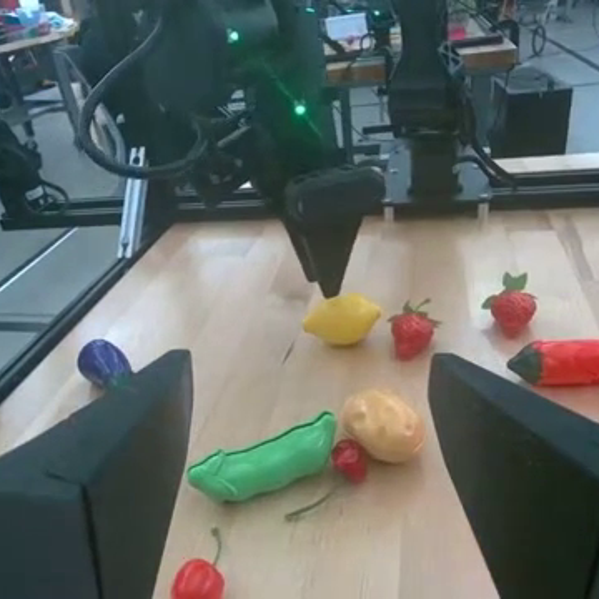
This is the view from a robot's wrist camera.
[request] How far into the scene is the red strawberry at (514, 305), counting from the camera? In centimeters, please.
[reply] Roughly 42.0 cm
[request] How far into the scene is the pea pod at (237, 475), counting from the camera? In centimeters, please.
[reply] Roughly 31.3 cm
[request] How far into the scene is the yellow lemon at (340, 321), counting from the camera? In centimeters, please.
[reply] Roughly 42.9 cm
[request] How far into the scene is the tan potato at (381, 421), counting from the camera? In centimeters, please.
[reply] Roughly 32.1 cm
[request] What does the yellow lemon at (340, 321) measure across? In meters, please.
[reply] Roughly 0.045 m
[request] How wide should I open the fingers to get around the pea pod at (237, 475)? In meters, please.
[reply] Roughly 0.029 m
